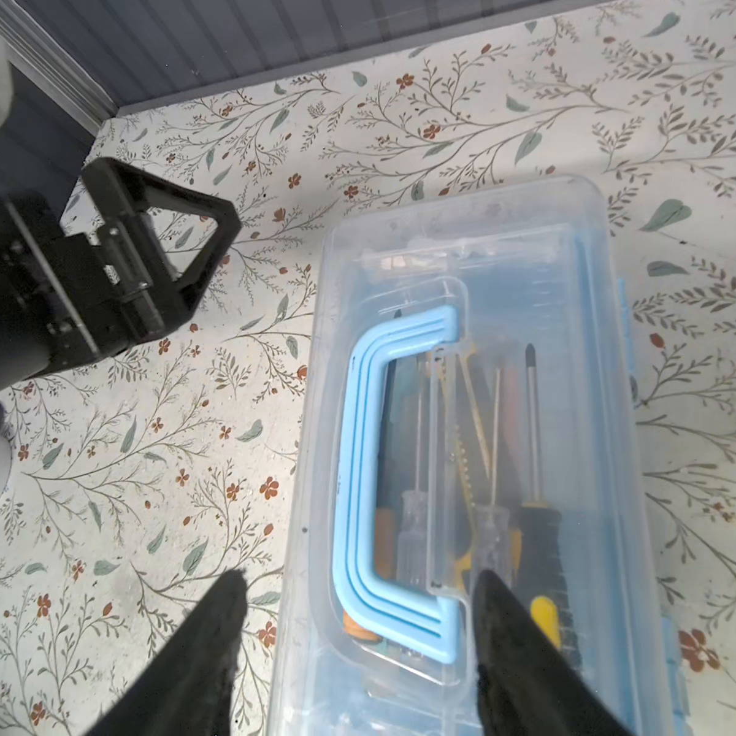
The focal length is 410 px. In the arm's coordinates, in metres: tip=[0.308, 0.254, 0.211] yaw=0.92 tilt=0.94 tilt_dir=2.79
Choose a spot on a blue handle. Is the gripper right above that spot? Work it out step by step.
Blue handle: at (359, 484)
Going straight down, the gripper lands at: (429, 576)
Offset right in the image ≈ -0.029 m
Offset up in the image ≈ 0.035 m
Image right, in the arm's axes = (cos(yaw), sin(yaw)) = (cos(0.92), sin(0.92)) = (0.606, 0.796)
Image up, in the arm's axes = (-sin(yaw), cos(yaw)) = (-0.796, 0.606)
Move = offset right · image right + offset up · image up = -0.029 · (0.606, 0.796) + 0.035 · (-0.796, 0.606) = (-0.045, -0.002) m
New position = tip + move = (0.308, 0.254) + (-0.045, -0.002) = (0.263, 0.252) m
Distance to move = √((-0.045)² + (-0.002)²) = 0.045 m
Lined up (within 0.02 m)? 0.045 ≥ 0.02, so no
